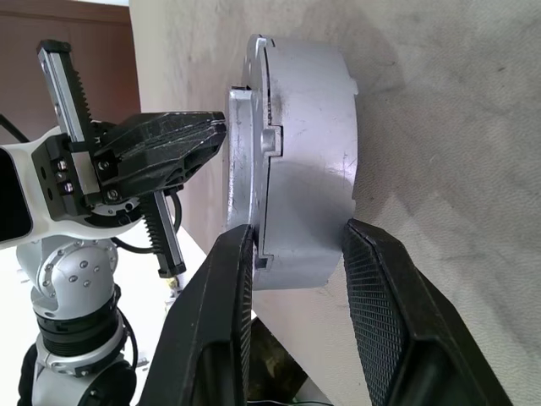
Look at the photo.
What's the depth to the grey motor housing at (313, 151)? approx. 87 mm
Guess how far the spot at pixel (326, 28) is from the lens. approx. 133 mm
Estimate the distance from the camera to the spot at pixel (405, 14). approx. 102 mm
